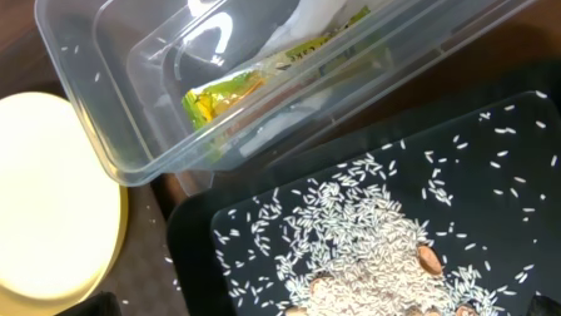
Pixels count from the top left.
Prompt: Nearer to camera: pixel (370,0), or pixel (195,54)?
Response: Pixel (370,0).

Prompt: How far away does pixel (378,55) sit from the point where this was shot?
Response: 0.241 m.

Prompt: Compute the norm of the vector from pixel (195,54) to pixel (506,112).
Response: 0.225 m.

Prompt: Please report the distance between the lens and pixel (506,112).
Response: 0.240 m.

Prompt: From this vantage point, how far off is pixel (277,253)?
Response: 0.287 m.

